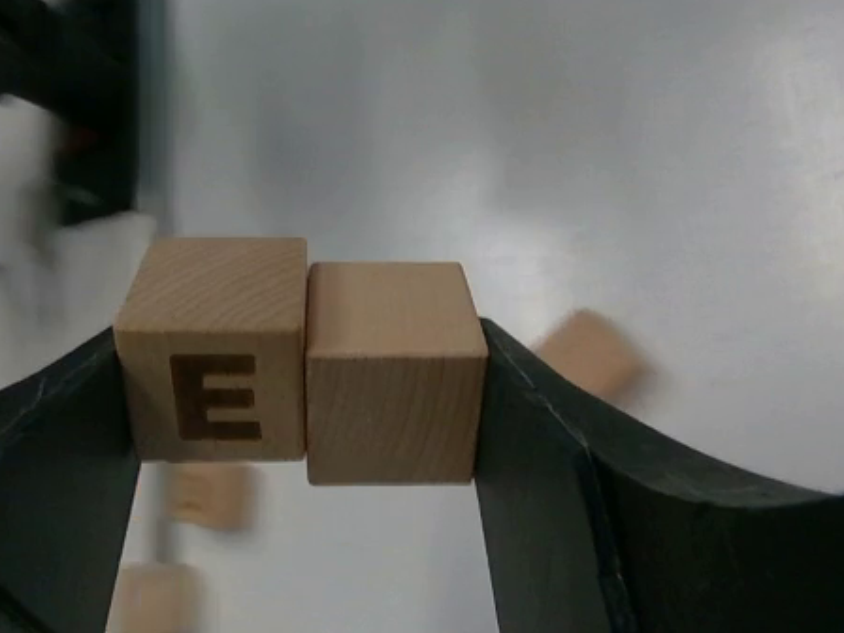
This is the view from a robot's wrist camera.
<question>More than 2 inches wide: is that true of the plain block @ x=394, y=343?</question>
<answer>No</answer>
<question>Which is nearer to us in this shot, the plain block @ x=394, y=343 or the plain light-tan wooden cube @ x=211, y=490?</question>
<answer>plain block</answer>
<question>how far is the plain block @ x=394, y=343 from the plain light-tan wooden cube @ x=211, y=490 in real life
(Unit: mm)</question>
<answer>276</answer>
